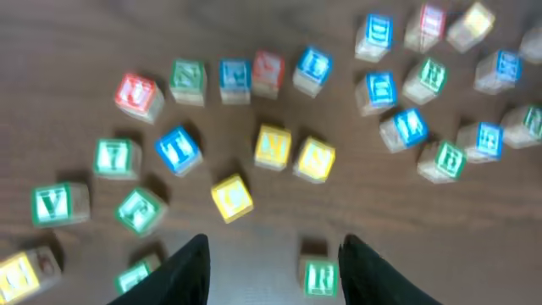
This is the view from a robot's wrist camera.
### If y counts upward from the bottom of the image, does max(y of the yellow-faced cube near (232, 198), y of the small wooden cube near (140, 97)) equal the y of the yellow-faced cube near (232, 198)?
no

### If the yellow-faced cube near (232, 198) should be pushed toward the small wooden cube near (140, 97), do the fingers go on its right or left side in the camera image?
right

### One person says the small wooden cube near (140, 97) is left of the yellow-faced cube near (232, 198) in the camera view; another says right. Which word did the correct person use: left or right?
left

